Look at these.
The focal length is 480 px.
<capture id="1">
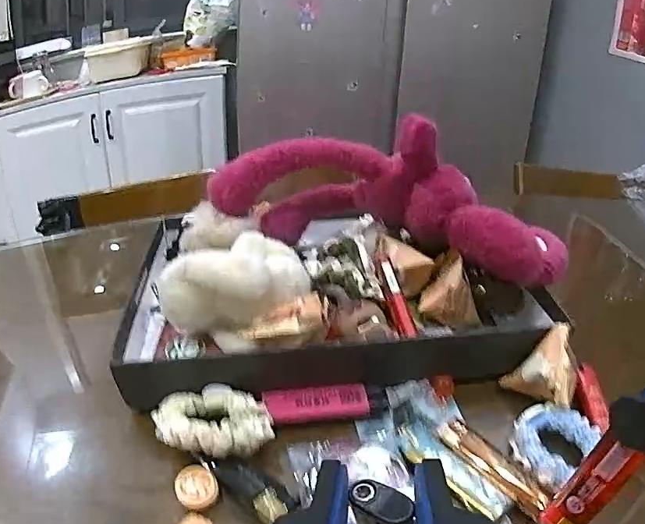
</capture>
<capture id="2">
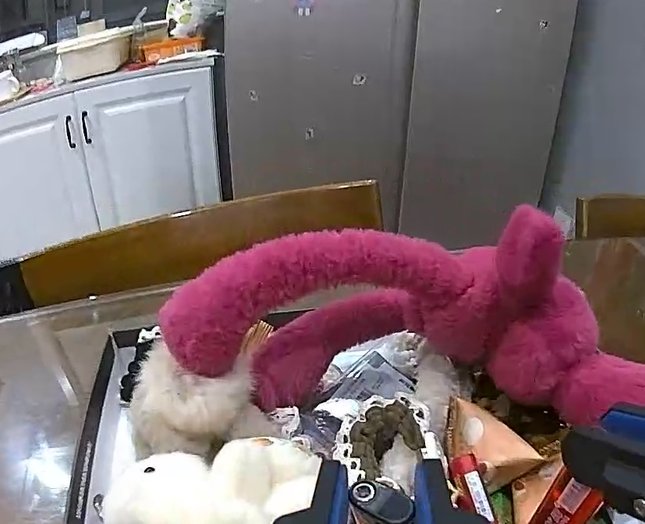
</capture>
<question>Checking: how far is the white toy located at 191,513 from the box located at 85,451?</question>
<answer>0.109 m</answer>
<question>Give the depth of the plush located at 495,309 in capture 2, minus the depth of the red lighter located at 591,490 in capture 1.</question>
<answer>0.049 m</answer>
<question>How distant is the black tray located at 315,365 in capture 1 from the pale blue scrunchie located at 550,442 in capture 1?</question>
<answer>0.158 m</answer>
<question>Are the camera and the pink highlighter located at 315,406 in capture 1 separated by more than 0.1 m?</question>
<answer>yes</answer>
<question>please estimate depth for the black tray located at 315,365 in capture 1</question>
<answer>0.288 m</answer>
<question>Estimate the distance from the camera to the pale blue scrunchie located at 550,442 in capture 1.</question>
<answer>0.262 m</answer>
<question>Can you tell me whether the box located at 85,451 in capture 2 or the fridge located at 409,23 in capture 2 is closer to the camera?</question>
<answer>the box</answer>
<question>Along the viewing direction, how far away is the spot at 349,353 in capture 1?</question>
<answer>0.287 m</answer>
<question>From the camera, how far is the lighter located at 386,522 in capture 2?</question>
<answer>0.102 m</answer>
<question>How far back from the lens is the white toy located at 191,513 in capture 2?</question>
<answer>0.146 m</answer>
